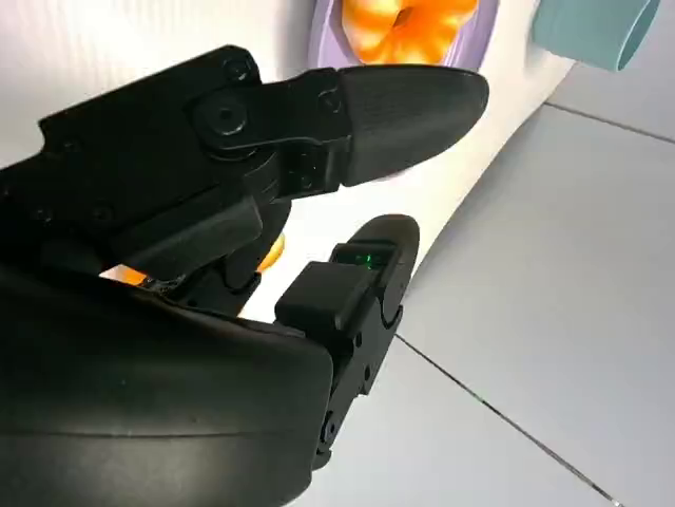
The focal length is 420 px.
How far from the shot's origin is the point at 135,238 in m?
0.06
